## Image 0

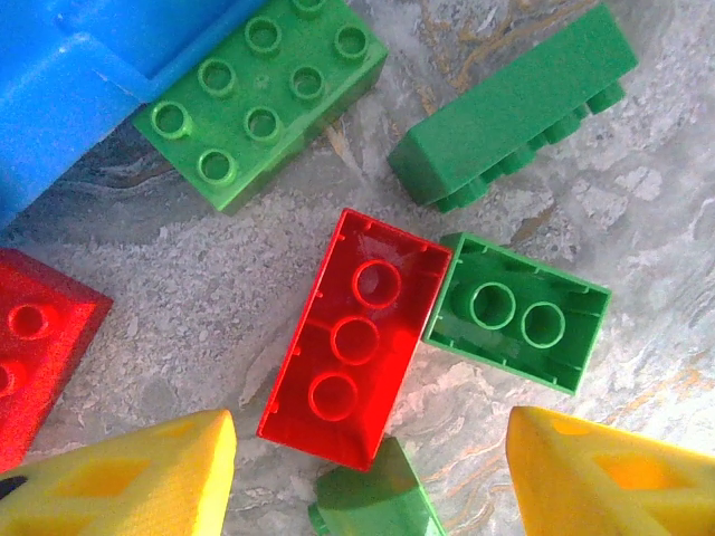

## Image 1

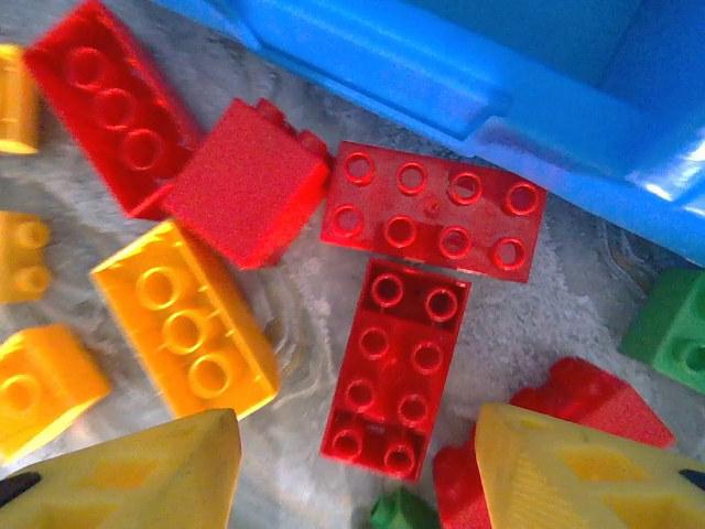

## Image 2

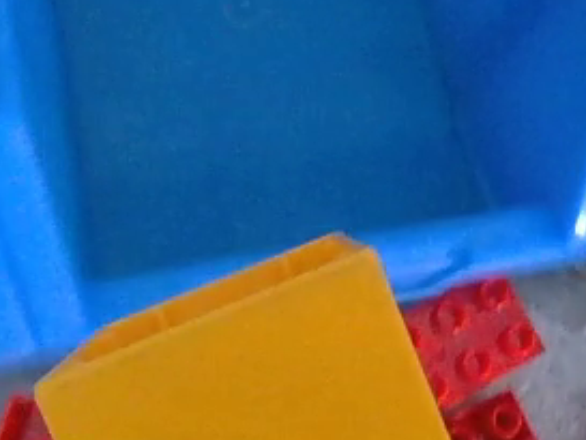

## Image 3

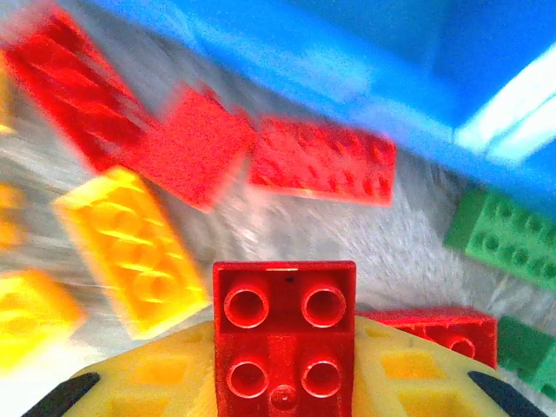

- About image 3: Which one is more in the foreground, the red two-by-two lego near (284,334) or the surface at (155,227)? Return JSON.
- {"value": "red two-by-two lego near (284,334)"}
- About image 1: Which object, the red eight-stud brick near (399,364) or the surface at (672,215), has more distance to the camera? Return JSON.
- {"value": "red eight-stud brick near (399,364)"}
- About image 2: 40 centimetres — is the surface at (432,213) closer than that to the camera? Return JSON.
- {"value": true}
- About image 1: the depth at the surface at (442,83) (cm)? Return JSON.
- {"value_cm": 9.4}
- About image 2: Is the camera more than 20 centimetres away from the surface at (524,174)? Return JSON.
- {"value": true}
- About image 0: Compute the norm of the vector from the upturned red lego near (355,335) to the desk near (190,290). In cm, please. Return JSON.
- {"value_cm": 5.3}
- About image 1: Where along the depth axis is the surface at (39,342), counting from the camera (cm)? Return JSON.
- {"value_cm": 14.1}
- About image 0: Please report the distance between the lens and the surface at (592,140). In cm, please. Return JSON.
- {"value_cm": 14.7}
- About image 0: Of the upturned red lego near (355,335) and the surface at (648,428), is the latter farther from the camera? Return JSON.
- {"value": true}
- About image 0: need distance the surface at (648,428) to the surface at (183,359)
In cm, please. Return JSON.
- {"value_cm": 15.7}
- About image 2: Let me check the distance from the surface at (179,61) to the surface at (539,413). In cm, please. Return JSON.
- {"value_cm": 16.8}
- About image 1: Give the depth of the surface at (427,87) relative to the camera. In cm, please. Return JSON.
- {"value_cm": 9.9}
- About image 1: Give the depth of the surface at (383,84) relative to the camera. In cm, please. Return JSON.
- {"value_cm": 10.9}
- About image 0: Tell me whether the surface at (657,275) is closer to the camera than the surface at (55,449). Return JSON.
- {"value": false}
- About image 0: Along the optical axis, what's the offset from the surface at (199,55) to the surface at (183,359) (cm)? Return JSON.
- {"value_cm": 2.4}
